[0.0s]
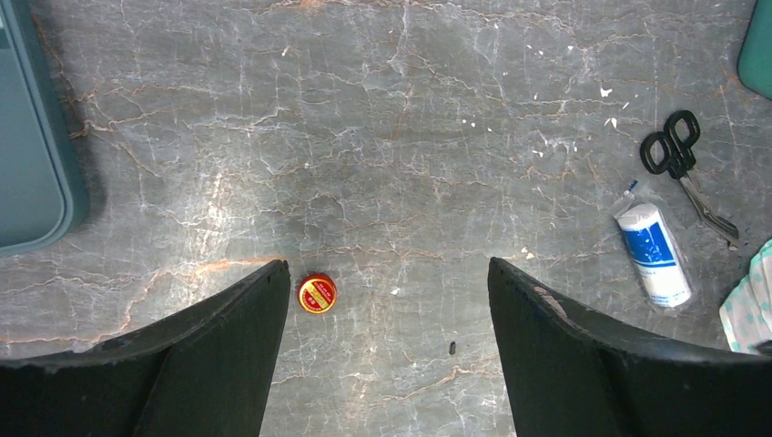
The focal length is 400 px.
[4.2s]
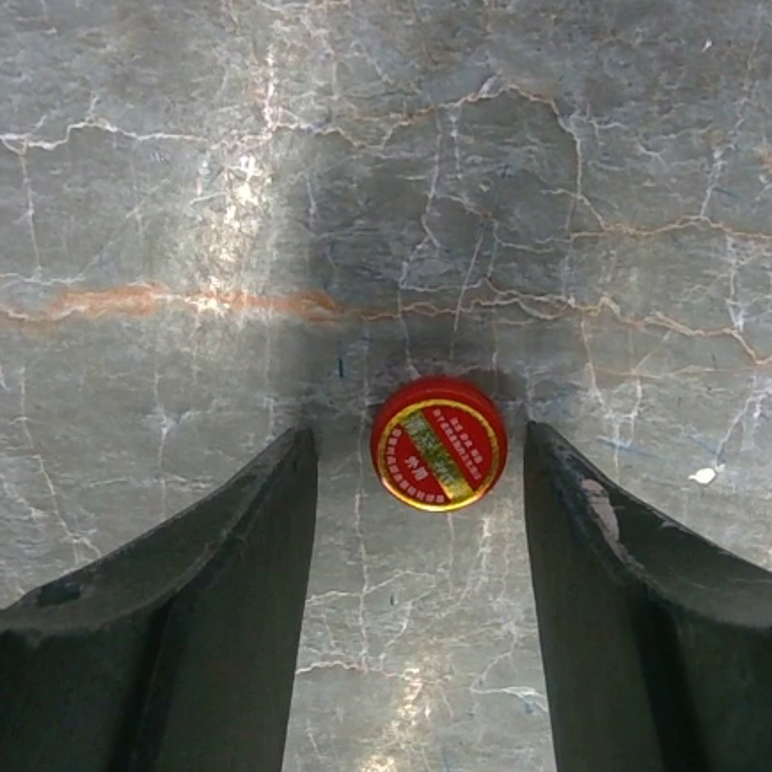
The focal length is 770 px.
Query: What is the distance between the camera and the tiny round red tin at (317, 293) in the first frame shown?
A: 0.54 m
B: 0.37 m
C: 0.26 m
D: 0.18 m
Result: C
